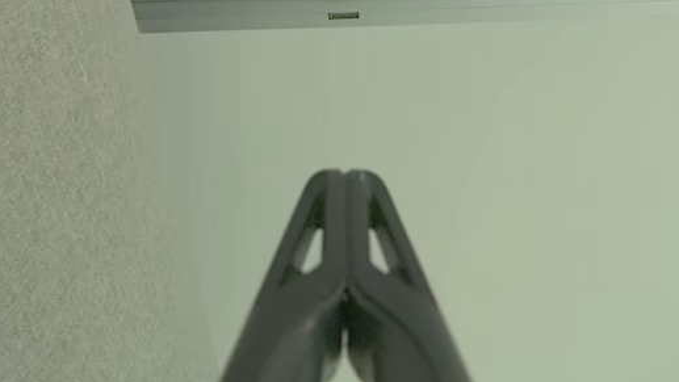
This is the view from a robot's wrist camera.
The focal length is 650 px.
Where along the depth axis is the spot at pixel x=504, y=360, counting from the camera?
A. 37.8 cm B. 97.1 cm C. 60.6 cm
B.
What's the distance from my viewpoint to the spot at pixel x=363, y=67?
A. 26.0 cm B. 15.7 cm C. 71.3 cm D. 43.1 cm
C.
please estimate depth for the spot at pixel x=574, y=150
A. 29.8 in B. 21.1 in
A.
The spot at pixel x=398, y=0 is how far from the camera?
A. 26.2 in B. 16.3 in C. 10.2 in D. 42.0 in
A.
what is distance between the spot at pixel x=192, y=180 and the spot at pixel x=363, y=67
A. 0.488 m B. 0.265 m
B.
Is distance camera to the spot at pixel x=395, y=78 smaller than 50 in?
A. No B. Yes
B.
